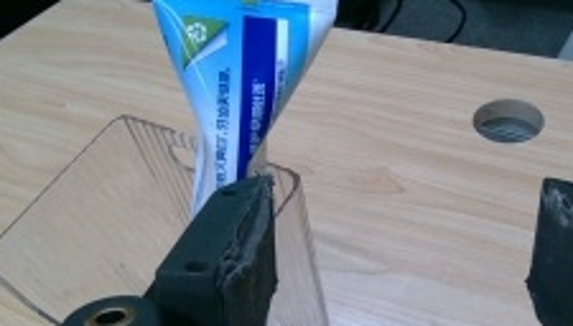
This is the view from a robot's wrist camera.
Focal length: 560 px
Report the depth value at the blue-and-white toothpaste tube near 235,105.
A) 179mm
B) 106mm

A

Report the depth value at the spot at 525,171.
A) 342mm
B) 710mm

A

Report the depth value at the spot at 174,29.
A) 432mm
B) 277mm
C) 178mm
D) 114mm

C

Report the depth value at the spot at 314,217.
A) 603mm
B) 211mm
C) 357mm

C

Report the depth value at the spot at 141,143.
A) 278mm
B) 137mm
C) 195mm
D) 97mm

A

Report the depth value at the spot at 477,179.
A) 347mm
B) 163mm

A

